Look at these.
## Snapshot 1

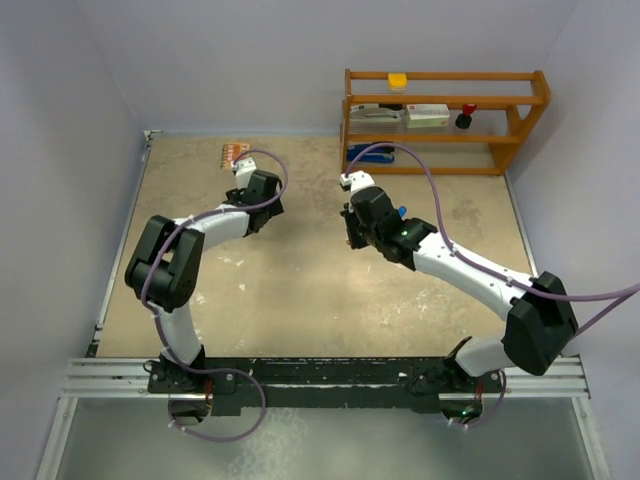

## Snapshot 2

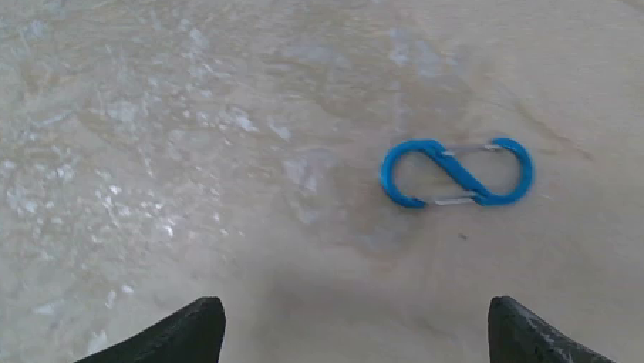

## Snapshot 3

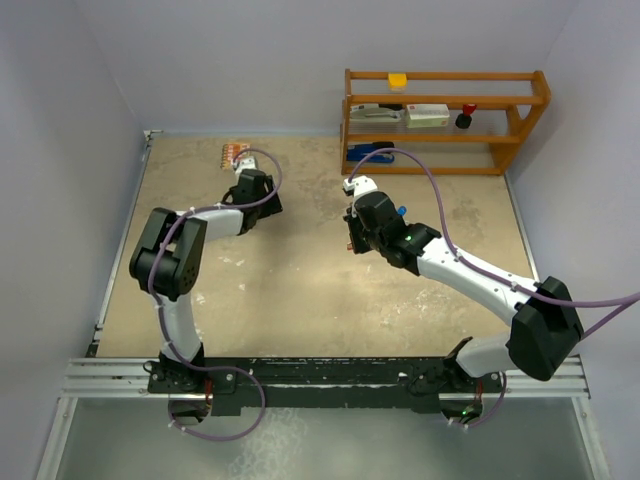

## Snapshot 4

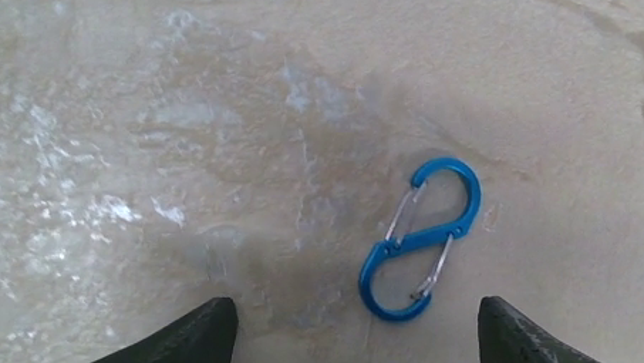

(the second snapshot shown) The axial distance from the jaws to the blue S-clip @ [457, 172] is 5.3 centimetres.
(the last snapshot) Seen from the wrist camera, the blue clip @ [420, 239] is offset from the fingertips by 1.9 centimetres right.
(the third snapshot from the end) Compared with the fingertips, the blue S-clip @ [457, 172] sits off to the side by 3.2 centimetres right.
